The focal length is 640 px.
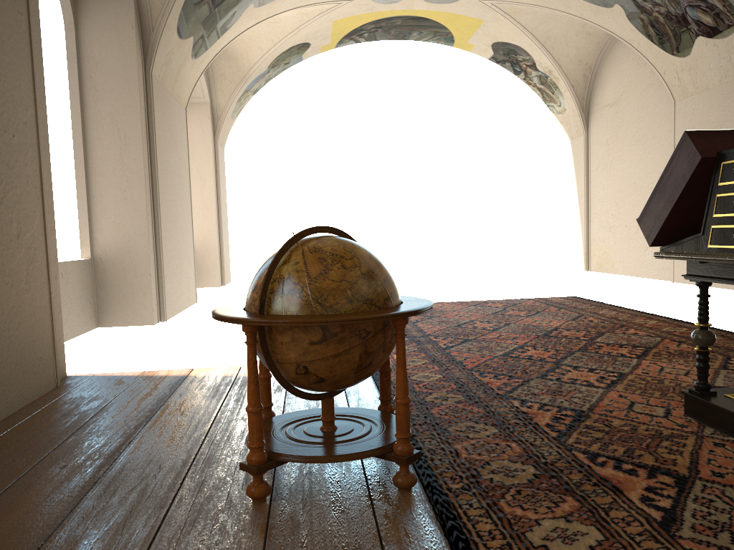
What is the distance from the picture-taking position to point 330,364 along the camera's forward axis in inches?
132

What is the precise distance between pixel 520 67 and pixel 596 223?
5.46 metres

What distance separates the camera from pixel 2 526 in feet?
10.3

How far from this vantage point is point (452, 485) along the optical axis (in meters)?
3.41

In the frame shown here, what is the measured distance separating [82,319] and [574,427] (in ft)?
26.1

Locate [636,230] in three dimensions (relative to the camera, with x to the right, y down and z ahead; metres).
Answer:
(7.12, -1.50, 16.76)

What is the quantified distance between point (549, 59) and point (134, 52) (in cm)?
1238

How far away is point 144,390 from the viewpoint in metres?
5.92

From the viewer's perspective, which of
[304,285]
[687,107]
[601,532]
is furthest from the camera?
[687,107]

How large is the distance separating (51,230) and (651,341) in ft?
22.0

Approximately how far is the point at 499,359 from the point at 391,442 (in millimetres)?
3418

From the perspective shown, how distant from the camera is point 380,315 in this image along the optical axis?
317 centimetres

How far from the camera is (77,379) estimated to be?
652cm

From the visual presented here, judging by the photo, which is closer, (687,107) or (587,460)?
(587,460)

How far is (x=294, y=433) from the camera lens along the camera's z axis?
147 inches

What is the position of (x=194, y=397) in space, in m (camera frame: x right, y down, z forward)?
(-1.52, 0.97, 5.62)

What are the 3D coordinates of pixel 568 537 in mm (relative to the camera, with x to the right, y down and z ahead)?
(885, 1101, 2799)

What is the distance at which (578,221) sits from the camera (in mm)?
20107

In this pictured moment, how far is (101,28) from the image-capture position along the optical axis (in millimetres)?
10064

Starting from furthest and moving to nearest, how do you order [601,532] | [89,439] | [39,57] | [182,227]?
1. [182,227]
2. [39,57]
3. [89,439]
4. [601,532]

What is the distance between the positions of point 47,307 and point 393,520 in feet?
14.7

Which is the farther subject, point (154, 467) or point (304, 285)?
point (154, 467)

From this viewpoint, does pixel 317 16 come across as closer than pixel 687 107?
No
